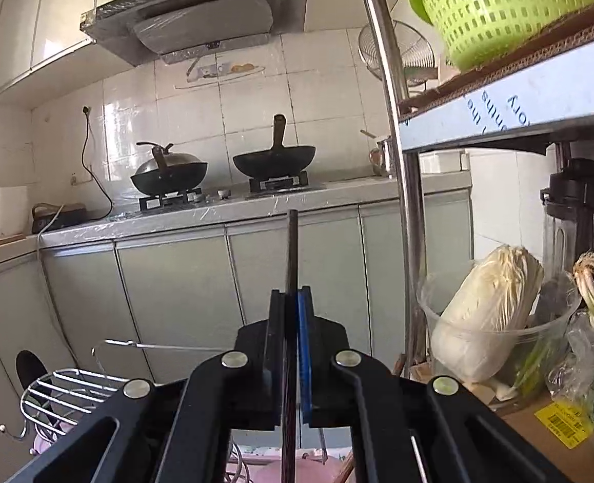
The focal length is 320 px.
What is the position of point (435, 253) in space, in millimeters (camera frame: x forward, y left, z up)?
(927, -433, -42)

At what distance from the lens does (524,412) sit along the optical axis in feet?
0.942

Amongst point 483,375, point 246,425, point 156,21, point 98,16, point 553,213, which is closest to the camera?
point 246,425

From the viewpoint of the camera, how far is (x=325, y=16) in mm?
1124

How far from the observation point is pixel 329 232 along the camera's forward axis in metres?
0.907

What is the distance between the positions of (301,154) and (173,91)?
2.577ft

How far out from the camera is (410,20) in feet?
3.125

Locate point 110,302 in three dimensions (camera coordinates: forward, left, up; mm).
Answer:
(942, 639, -221)

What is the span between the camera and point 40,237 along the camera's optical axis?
87.6 centimetres

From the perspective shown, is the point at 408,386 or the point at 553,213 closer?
the point at 408,386

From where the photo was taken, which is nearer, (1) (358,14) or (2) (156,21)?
(2) (156,21)

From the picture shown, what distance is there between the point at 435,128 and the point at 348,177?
1122 millimetres

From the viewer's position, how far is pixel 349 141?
1.378 meters

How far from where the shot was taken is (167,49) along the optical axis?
1195 mm

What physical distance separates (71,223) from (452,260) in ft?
4.975

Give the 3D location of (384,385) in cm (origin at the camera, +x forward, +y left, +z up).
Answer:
(7.1, -2.2, -3.6)

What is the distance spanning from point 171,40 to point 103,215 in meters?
0.935

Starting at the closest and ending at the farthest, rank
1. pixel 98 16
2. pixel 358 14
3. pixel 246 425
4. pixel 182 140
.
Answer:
pixel 246 425 → pixel 98 16 → pixel 358 14 → pixel 182 140

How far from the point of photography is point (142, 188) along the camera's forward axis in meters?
1.095

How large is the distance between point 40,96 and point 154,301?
137.0cm

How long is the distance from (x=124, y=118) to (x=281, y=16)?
0.916m

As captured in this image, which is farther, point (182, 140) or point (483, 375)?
point (182, 140)

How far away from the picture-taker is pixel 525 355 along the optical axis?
1.017 feet
